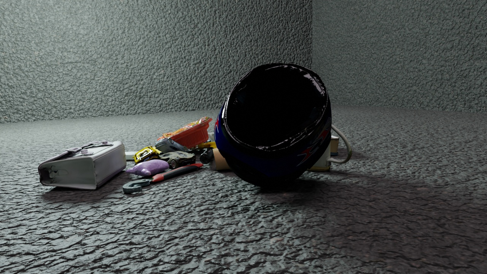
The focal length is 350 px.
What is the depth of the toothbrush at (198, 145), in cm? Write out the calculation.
Opposite edges: (188, 149), (213, 142)
Real span across the line of sight ≈ 9.9 cm
Span in pixels = sqrt((213 - 188)^2 + (149 - 142)^2) = 26 px
Depth = focal length * real span / span in pixels = 350 * 9.9 / 26 = 133.3 cm
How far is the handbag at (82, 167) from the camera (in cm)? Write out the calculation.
Opposite edges: (40, 182), (125, 155)
Real span across the line of sight ≈ 23.1 cm
Span in pixels = sqrt((125 - 40)^2 + (182 - 155)^2) = 89 px
Depth = focal length * real span / span in pixels = 350 * 23.1 / 89 = 90.8 cm
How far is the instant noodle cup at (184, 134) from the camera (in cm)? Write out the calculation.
Opposite edges: (158, 140), (211, 118)
Real span across the line of sight ≈ 20.2 cm
Span in pixels = sqrt((211 - 158)^2 + (140 - 118)^2) = 57 px
Depth = focal length * real span / span in pixels = 350 * 20.2 / 57 = 124.0 cm
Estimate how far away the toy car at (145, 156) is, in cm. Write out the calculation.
Opposite edges: (133, 158), (160, 151)
Real span across the line of sight ≈ 8.3 cm
Span in pixels = sqrt((160 - 133)^2 + (158 - 151)^2) = 28 px
Depth = focal length * real span / span in pixels = 350 * 8.3 / 28 = 103.8 cm
